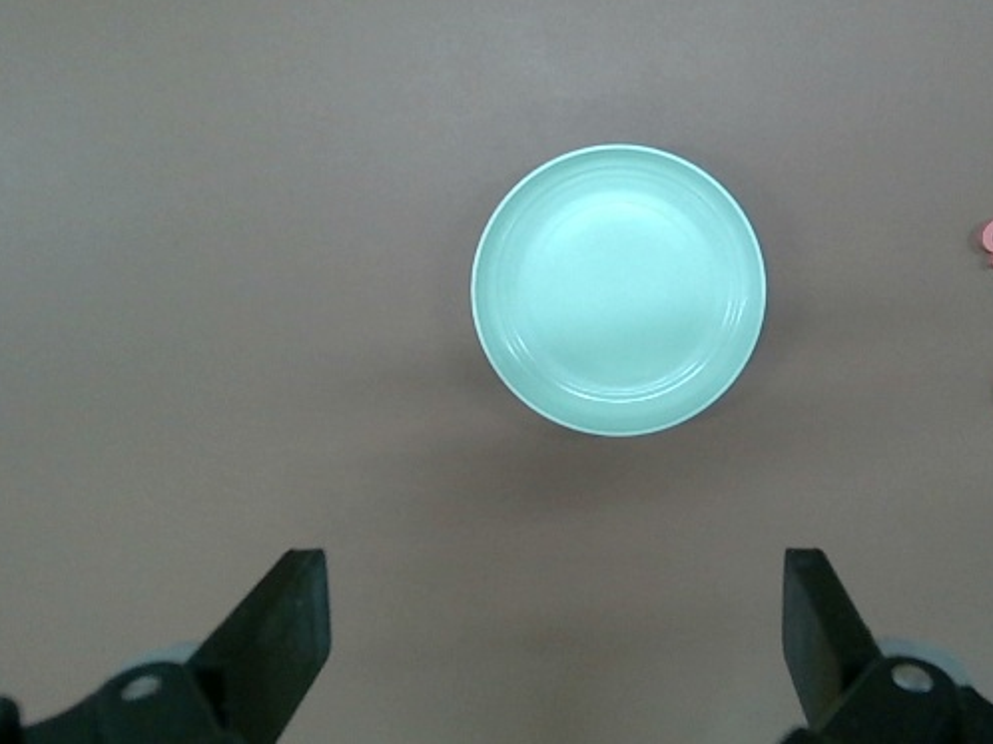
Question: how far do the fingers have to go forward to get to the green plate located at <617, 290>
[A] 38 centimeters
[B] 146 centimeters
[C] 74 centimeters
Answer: [A]

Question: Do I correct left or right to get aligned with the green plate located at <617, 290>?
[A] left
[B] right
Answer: [B]

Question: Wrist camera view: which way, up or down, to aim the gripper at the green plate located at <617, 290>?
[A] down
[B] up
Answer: [B]

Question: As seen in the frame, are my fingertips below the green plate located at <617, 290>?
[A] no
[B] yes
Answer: [B]

